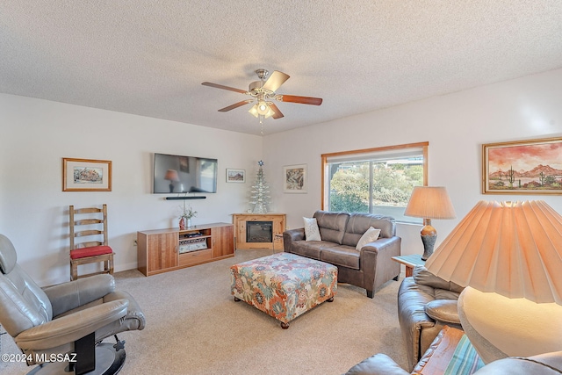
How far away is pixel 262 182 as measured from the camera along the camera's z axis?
586 centimetres

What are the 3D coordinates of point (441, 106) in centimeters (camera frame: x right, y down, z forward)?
(223, -113, 341)

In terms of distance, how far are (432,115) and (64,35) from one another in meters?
4.24

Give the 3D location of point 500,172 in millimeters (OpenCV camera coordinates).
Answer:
(2660, -181, 2973)

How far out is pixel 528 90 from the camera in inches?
109

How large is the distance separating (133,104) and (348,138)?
359 centimetres

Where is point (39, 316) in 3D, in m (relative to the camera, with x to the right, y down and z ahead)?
(-1.48, 0.79, 1.50)

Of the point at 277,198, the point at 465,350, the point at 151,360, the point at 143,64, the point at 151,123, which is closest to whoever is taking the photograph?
the point at 465,350

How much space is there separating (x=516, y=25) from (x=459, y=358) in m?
2.40

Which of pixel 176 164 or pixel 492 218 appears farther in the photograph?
pixel 176 164

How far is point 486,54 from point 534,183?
1.58 metres

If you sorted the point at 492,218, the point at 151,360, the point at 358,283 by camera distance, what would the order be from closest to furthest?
the point at 492,218
the point at 151,360
the point at 358,283

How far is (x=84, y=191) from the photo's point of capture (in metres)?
3.84

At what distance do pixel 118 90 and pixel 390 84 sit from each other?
11.4 feet

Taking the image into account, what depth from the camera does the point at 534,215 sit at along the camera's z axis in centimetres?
81

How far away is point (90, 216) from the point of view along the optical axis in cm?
390

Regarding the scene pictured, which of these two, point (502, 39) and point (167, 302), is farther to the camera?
point (167, 302)

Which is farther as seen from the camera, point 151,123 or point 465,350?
point 151,123

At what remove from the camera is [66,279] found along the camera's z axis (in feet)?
12.0

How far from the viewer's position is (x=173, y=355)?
6.68 ft

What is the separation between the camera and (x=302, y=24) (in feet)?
6.23

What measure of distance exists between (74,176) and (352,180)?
4621 millimetres

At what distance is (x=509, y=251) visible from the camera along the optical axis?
2.60ft
